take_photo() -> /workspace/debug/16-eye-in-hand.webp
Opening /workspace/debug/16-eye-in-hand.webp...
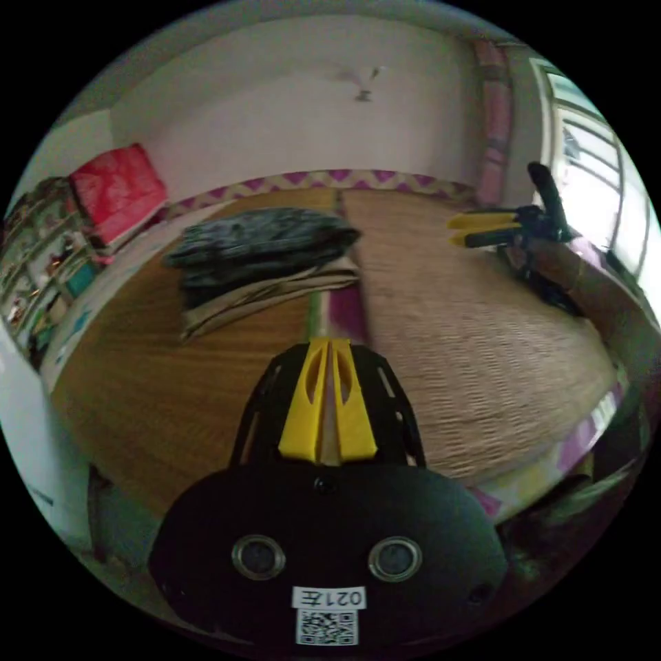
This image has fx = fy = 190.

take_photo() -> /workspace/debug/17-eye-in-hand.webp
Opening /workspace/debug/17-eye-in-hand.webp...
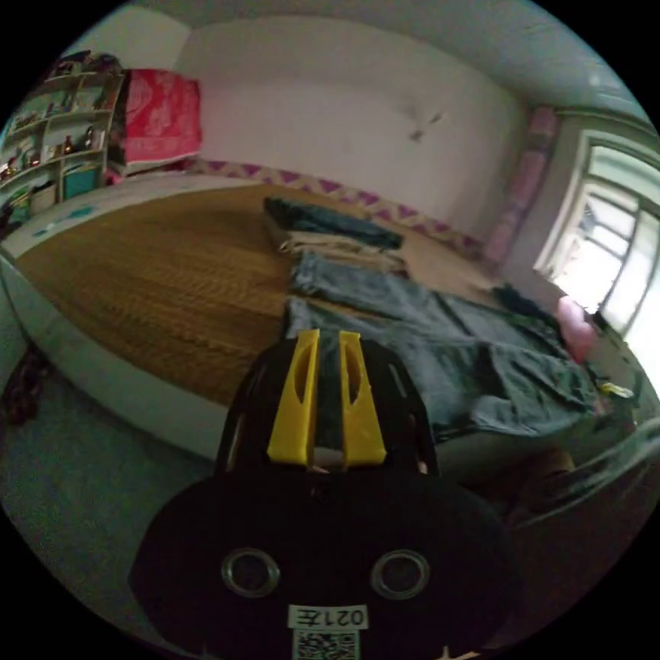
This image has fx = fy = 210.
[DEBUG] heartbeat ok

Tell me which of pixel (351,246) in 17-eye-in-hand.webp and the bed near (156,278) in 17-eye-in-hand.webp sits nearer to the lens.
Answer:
the bed near (156,278) in 17-eye-in-hand.webp
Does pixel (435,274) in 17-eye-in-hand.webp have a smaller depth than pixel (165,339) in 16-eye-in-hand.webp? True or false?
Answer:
false
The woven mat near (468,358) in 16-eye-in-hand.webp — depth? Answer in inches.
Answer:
11.9 in
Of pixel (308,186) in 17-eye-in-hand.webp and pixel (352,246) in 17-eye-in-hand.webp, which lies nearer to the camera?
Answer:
pixel (352,246) in 17-eye-in-hand.webp
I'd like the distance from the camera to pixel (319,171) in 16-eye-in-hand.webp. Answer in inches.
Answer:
49.0 in
